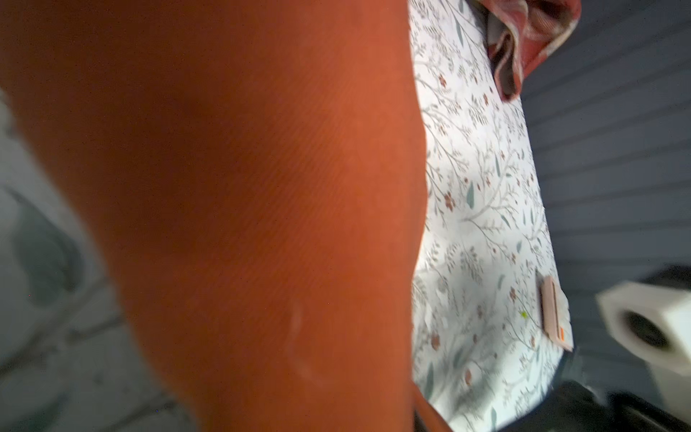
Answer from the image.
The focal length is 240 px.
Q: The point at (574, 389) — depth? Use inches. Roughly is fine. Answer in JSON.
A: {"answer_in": 7}
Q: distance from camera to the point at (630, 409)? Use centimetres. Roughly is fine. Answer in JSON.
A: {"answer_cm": 16}
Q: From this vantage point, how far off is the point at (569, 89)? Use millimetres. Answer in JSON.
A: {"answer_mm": 464}
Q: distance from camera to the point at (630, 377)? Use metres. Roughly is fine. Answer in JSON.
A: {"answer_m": 0.43}
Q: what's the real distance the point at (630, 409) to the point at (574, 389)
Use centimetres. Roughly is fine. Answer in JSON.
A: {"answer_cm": 3}
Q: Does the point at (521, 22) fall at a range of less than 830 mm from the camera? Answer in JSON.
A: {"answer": true}
